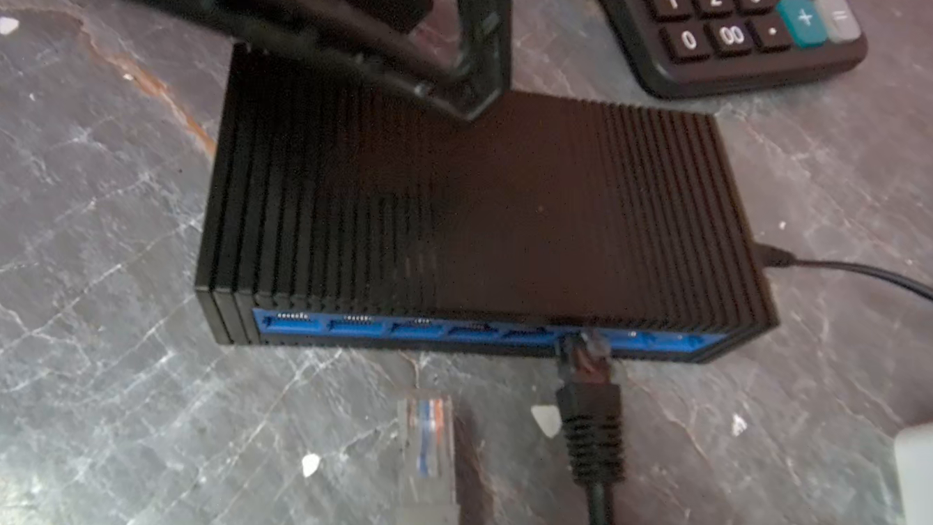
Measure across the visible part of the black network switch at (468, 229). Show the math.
True size ≈ 13.9 cm
Endpoints: (209, 192), (761, 271)
Size in pixels = √((761 − 209)² + (271 − 192)²) = 558 px
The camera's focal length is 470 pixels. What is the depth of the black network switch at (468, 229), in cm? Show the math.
Depth = focal length × true size / size in pixels = 470 × 13.9 / 558 = 11.7 cm
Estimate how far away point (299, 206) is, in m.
0.108
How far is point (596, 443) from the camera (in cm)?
11.0
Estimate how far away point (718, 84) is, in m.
0.179
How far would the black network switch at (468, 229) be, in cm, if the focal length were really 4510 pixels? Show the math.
Depth = focal length × true size / size in pixels = 4510 × 13.9 / 558 = 112.3 cm
